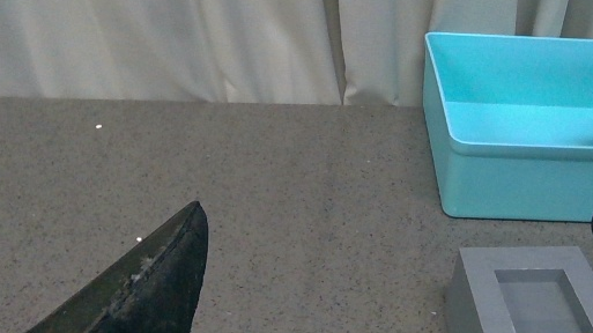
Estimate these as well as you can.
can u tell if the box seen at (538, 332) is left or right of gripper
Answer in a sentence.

The box seen at (538, 332) is positioned to the gripper's right.

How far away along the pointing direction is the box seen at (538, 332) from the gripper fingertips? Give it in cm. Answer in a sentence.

The along-axis distance from the fingertips to the box seen at (538, 332) works out to 11 cm.

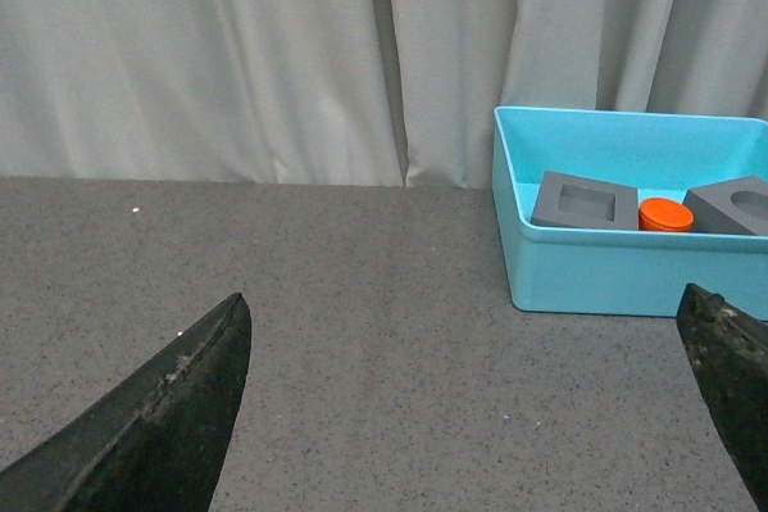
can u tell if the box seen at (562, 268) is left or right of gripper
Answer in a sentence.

The box seen at (562, 268) is positioned to the gripper's right.

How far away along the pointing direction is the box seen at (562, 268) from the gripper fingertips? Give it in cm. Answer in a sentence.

The along-axis distance from the fingertips to the box seen at (562, 268) works out to 27 cm.

